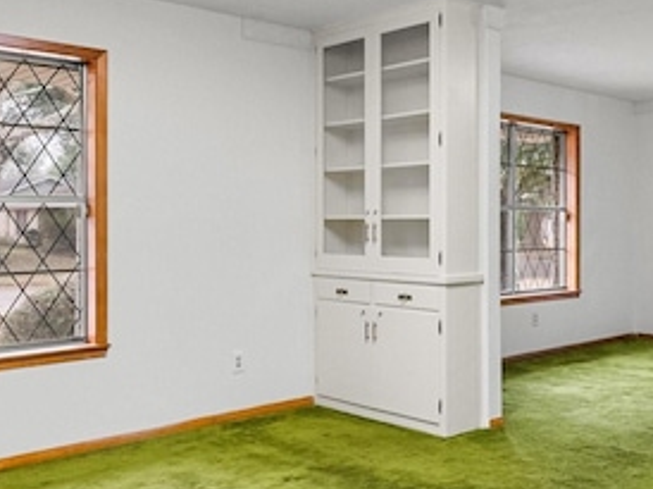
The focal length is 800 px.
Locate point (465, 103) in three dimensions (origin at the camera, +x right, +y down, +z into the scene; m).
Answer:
(0.85, -0.85, 4.76)

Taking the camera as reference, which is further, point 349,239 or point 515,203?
point 515,203

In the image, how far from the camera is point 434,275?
4.72 m

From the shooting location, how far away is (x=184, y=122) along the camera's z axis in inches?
196

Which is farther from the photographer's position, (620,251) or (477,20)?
(620,251)

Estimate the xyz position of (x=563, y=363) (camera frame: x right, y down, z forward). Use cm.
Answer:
(212, 106, 700)

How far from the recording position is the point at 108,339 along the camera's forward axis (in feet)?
15.3

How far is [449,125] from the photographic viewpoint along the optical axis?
4.67m

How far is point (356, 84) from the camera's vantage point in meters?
5.45

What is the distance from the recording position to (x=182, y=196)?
4.98 meters

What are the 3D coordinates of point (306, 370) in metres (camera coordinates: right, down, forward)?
(-0.12, 0.87, 5.58)

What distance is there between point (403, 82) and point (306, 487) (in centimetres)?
258

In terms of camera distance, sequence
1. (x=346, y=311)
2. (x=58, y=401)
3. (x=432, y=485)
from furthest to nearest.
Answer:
(x=346, y=311), (x=58, y=401), (x=432, y=485)

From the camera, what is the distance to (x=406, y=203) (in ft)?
16.7

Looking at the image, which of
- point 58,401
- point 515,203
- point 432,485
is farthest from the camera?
point 515,203

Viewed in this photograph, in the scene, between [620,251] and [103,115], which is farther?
[620,251]

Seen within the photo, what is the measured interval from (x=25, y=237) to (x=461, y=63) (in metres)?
2.65

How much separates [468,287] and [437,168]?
0.74m

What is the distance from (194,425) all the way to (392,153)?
82.0 inches

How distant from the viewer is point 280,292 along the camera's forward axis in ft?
17.8

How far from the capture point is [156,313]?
4.87 m

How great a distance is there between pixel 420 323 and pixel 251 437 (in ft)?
3.93

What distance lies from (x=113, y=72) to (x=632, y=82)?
16.0 ft
